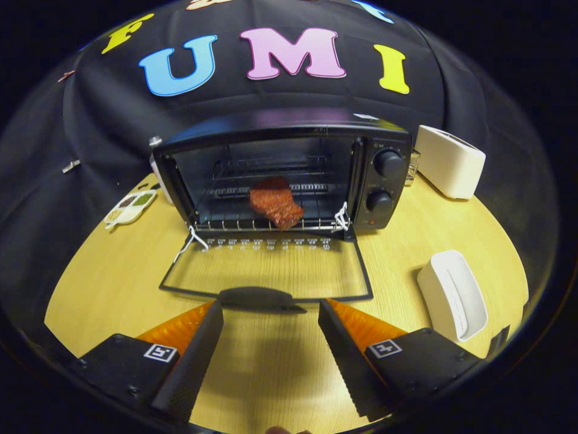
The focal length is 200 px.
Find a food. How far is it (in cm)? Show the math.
Pixel: (276, 203)
Edge pixels: (259, 213), (292, 195)
Apparent size = sqrt((292 - 259)**2 + (213 - 195)**2) = 38 px
Actual size ~ 5.2 cm
Depth = focal length * actual size / apparent size = 200 * 5.2 / 38 = 27.4 cm
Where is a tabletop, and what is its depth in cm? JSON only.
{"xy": [262, 361], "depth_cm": 16.7}
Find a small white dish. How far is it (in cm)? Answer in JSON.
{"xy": [130, 208], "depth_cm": 44.5}
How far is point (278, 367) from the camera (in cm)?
15.9
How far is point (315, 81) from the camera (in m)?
0.503
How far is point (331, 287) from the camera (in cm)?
23.5
